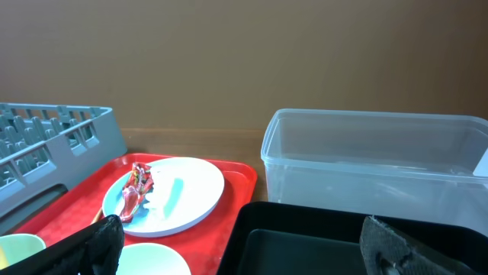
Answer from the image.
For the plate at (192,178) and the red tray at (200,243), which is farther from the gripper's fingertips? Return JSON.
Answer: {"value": "plate"}
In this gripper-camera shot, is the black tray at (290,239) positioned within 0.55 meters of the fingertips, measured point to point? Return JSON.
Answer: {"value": true}
